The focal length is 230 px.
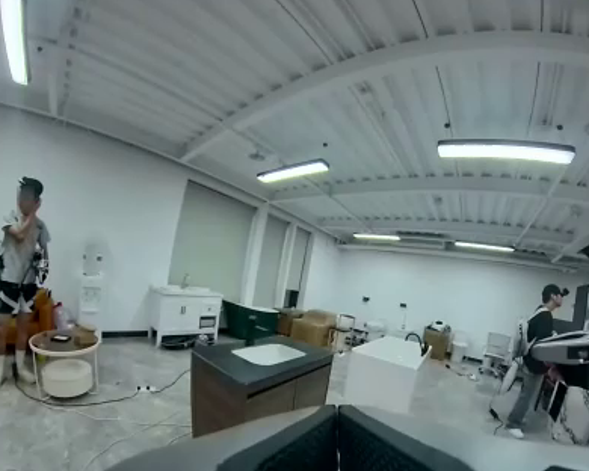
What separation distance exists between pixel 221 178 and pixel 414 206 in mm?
3363

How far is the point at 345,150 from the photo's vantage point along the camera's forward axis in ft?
9.266

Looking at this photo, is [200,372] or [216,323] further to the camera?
[216,323]

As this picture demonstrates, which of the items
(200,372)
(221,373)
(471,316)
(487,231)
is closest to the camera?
(221,373)

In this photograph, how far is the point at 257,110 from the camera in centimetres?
219.9

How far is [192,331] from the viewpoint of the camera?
3061 millimetres

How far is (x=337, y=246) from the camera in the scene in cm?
624.0

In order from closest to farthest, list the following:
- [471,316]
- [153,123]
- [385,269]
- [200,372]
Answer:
[200,372], [153,123], [471,316], [385,269]

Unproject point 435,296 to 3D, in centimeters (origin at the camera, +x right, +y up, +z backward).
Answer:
(331.2, -131.7, -458.3)

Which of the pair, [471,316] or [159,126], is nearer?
[159,126]

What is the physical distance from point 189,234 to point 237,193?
1.208 metres

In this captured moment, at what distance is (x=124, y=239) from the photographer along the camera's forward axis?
2.920 metres

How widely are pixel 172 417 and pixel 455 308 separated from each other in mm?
5511

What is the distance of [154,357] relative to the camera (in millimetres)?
2331

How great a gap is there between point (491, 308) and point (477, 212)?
242.6 cm

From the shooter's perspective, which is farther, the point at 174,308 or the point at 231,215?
the point at 231,215

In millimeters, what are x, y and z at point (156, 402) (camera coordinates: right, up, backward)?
(-1211, -1269, -1446)

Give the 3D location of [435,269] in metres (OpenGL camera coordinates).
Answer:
(3.349, -0.680, -4.775)

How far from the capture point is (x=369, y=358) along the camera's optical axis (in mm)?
1937

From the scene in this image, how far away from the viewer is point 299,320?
4.031 meters

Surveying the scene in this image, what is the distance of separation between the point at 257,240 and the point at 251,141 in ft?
7.113

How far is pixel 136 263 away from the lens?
3.005 meters

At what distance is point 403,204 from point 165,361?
4339 millimetres
